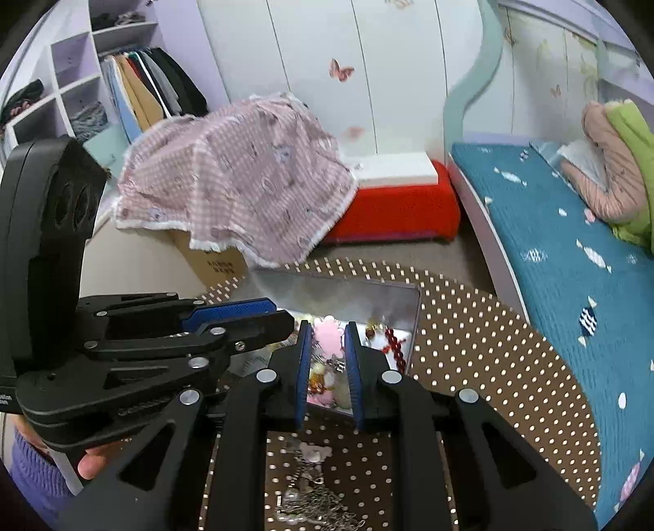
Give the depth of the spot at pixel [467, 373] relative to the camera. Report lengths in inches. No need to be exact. 7 inches
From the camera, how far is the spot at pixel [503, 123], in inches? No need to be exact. 37 inches
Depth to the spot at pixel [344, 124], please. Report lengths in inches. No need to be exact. 46 inches
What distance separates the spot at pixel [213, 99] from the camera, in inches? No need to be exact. 41 inches
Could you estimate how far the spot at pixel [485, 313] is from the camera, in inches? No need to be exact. 8 inches
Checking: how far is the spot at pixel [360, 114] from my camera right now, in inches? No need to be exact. 44 inches
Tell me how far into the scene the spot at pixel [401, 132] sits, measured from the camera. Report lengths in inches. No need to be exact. 45 inches
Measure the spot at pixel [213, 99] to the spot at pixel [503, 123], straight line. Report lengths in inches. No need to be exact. 61 inches
